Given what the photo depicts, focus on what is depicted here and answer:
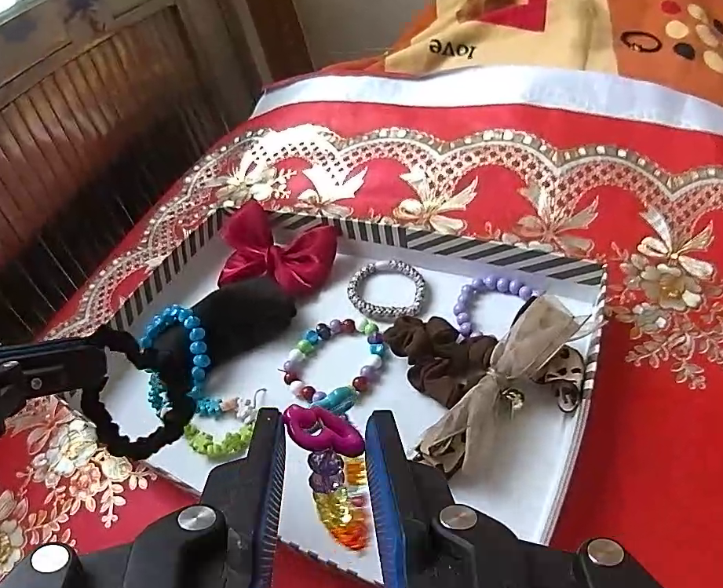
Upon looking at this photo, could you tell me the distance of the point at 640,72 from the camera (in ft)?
1.270

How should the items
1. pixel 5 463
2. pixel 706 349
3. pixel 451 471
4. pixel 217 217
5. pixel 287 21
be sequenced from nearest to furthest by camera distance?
1. pixel 451 471
2. pixel 706 349
3. pixel 5 463
4. pixel 217 217
5. pixel 287 21

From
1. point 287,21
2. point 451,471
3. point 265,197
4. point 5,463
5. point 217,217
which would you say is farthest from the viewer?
point 287,21

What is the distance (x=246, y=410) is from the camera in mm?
299

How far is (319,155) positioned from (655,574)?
0.459m

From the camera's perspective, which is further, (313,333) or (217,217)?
(217,217)

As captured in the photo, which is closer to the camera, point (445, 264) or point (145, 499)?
point (145, 499)

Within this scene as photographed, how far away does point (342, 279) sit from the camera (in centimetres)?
37.4

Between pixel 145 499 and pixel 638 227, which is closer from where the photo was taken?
pixel 145 499

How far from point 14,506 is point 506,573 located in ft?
1.211

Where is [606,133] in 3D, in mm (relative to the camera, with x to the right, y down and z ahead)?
(225, -145, 384)

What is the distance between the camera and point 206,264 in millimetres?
411

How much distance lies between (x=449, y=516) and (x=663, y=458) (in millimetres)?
223

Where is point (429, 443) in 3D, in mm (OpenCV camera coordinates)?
(36, 76, 236)

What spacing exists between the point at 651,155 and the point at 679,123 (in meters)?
0.051

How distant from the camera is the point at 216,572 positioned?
0.065m

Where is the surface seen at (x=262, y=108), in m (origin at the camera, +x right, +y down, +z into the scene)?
(-0.122, -0.237, 0.576)

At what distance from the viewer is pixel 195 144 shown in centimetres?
72.5

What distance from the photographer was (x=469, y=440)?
23.2cm

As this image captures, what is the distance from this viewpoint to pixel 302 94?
53.7 centimetres

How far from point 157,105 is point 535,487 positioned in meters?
0.684

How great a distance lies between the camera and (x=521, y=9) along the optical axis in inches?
18.42

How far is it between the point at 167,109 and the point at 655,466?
734 mm
